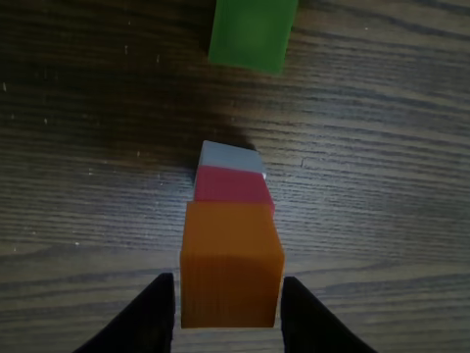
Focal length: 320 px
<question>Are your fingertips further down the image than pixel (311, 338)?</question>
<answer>Nope.</answer>
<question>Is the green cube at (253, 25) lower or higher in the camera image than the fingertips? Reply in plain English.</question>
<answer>The green cube at (253, 25) is higher in the camera image.</answer>
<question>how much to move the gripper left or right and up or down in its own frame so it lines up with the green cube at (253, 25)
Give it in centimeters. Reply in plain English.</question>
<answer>To line the gripper up with the green cube at (253, 25) in its own frame, it should move 0.7 cm right and 7.3 cm up.</answer>
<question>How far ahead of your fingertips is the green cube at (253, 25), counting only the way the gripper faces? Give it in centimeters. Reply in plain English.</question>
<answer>The axial distance from the jaws to the green cube at (253, 25) is 4.5 cm.</answer>
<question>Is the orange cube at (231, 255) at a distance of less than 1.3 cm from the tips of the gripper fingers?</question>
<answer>Nope</answer>
